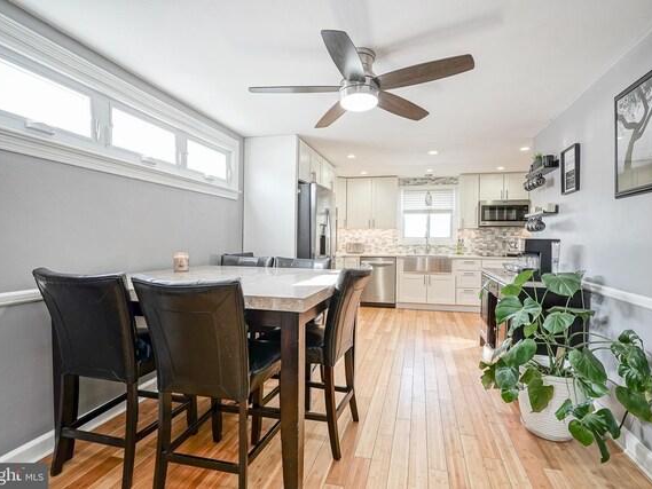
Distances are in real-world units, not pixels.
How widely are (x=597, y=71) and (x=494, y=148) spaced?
199cm

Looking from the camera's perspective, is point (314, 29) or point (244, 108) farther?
point (244, 108)

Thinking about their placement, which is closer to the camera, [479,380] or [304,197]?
[479,380]

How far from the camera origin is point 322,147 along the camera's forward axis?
4.34 meters

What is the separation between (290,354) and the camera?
1419 millimetres

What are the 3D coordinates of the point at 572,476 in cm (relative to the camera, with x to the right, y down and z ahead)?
(122, 115, 163)

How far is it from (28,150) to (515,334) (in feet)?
10.8

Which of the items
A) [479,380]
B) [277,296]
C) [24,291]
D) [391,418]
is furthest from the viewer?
[479,380]

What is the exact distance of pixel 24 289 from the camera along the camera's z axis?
178 cm

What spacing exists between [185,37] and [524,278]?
2493mm

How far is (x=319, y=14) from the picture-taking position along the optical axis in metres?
1.76

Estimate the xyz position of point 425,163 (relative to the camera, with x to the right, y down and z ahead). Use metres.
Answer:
(1.55, -1.26, 5.19)

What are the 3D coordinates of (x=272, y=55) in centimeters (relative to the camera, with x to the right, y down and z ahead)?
(-34, -120, 216)

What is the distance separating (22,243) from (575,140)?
3739 millimetres

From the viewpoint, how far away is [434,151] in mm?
4466

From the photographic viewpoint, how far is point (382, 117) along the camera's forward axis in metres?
3.20

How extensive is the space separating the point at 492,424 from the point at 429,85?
7.79 ft

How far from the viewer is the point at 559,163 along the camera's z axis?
2937 millimetres

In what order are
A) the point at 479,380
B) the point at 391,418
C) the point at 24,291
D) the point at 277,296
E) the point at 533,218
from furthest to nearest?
the point at 533,218 > the point at 479,380 > the point at 391,418 > the point at 24,291 > the point at 277,296

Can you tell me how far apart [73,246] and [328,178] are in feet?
11.6

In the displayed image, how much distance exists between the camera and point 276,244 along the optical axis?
3.88 meters

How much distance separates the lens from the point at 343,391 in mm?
2123

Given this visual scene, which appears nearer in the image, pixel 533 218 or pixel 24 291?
pixel 24 291
